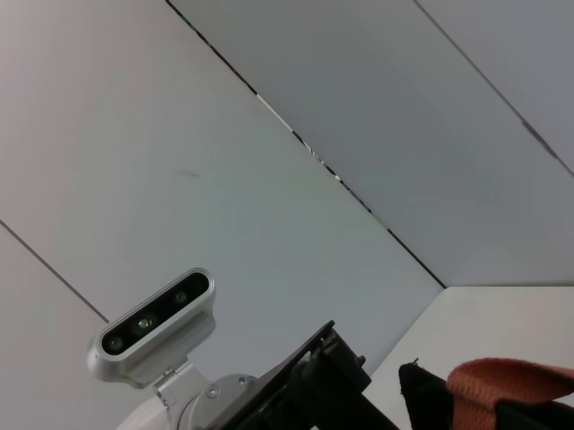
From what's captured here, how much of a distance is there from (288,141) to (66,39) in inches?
14.52

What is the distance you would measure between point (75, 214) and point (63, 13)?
30.4 centimetres

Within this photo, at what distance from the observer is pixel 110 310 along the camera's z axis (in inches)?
31.74

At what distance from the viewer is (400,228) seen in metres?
0.879

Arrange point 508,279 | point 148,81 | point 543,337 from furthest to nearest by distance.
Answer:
1. point 148,81
2. point 508,279
3. point 543,337

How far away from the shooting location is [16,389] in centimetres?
76.4

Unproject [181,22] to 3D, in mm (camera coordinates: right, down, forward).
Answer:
(-178, -309, 873)

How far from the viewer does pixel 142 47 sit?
852 millimetres

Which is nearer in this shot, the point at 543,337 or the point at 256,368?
the point at 543,337

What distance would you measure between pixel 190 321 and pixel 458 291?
25.77 inches

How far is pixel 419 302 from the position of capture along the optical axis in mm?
925

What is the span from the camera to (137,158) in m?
0.836

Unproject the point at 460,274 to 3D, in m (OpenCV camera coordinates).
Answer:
(0.259, 0.091, 0.843)

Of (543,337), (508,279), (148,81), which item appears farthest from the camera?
(148,81)

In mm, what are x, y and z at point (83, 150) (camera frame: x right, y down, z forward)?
(-313, -98, 817)

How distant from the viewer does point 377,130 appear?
719 millimetres

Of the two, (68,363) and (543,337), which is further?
(68,363)

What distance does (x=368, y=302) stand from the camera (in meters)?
0.905

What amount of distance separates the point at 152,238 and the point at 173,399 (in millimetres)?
570

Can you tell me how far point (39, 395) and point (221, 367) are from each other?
0.840 feet

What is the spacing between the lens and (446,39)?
1.711ft

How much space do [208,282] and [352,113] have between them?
1.633ft

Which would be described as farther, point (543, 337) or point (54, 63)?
point (54, 63)
